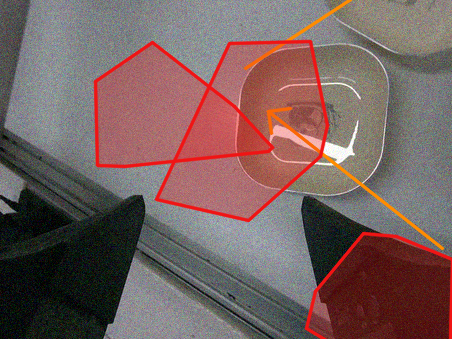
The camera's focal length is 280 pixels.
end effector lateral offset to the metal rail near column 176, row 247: 71 mm to the left.
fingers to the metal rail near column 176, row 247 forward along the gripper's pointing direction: 79 mm.
